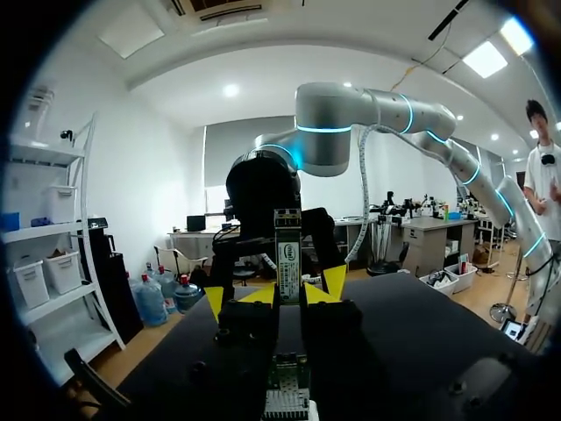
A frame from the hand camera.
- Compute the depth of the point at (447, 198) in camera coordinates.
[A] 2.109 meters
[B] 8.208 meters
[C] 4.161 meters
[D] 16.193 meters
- [A] 2.109 meters
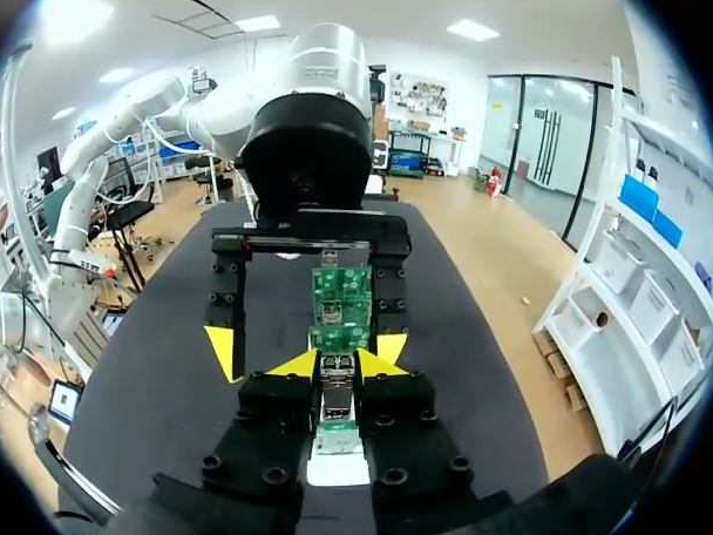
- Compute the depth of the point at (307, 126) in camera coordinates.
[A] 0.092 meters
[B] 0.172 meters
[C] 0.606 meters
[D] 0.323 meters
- [A] 0.092 meters
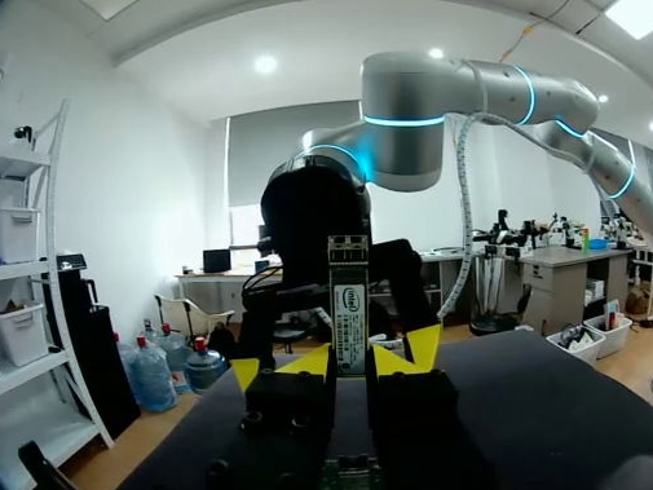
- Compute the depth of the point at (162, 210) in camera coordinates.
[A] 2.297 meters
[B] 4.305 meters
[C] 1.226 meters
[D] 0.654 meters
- [A] 2.297 meters
